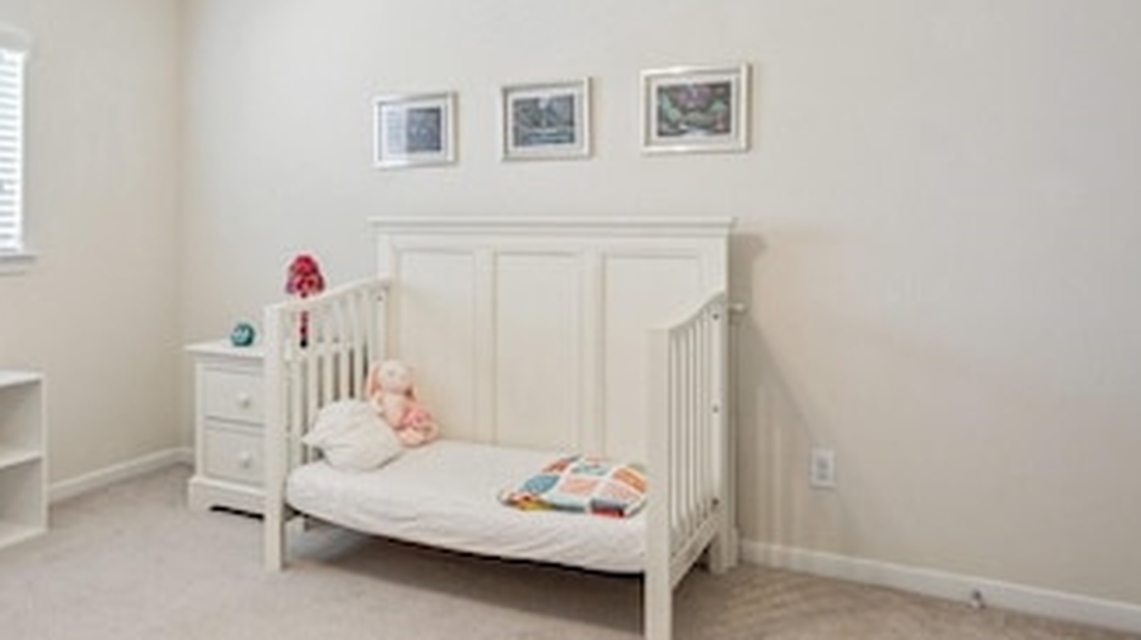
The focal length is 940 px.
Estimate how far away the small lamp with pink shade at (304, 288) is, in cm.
376.4
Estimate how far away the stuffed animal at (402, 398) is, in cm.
352.3
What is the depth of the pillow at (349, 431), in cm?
324.8
